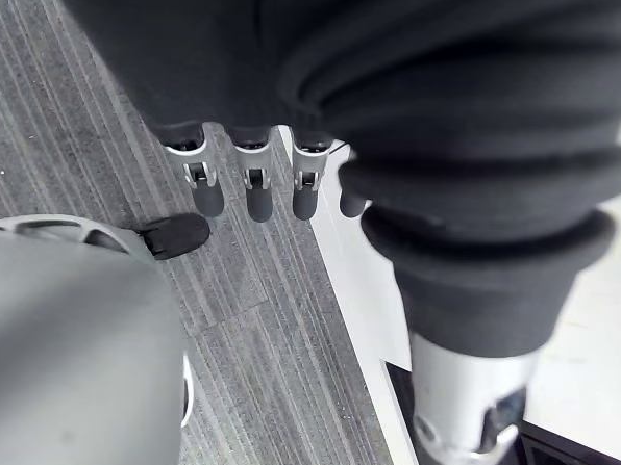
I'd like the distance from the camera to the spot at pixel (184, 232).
52.8 cm.
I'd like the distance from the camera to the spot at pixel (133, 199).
49.5 cm.
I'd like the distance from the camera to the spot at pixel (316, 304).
66.1 cm.
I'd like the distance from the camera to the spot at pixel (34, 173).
45.2 cm.
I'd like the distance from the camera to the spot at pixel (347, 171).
6.7 cm.
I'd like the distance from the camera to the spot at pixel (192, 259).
56.8 cm.
